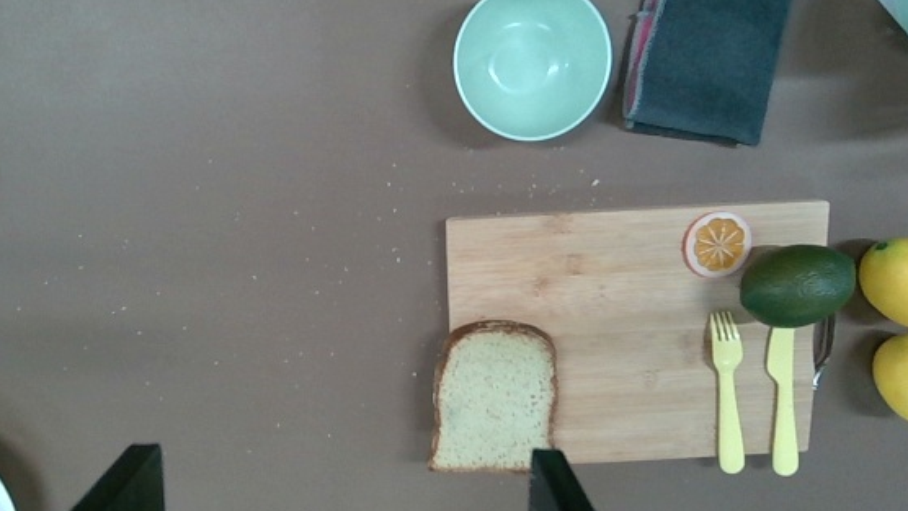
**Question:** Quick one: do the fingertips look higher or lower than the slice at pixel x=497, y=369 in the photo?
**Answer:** lower

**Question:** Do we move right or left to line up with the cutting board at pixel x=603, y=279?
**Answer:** right

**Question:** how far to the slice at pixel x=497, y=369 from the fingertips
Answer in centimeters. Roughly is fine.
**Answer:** 41cm

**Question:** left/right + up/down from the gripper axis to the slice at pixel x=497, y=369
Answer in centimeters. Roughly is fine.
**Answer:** 10cm right and 10cm down

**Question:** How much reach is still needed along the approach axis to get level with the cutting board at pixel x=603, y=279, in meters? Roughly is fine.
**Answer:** 0.39m

